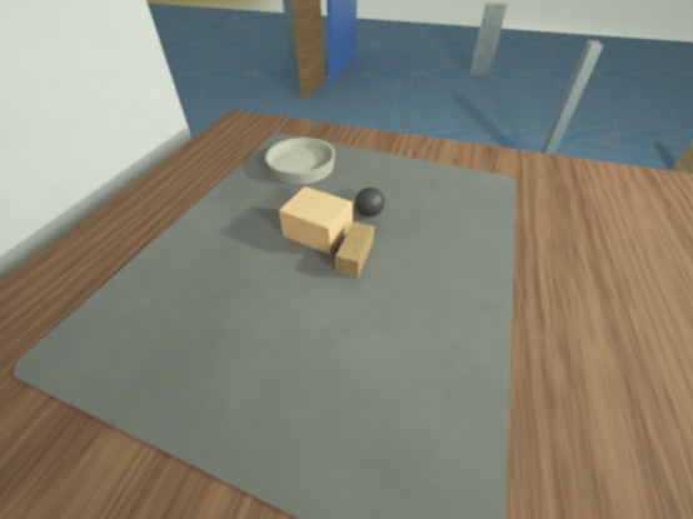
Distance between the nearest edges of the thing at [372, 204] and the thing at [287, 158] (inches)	3.4 inches
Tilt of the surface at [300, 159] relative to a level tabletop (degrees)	0 degrees
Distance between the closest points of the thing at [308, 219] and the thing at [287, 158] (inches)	2.6 inches
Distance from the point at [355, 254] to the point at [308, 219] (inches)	2.7 inches
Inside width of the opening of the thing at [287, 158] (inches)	4.0 inches
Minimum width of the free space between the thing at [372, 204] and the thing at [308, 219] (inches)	0.7 inches
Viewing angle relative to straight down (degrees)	43 degrees
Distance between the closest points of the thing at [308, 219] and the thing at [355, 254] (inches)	0.4 inches
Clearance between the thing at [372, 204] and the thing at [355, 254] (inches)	1.3 inches
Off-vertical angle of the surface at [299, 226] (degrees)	0 degrees
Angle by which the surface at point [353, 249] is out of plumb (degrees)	90 degrees
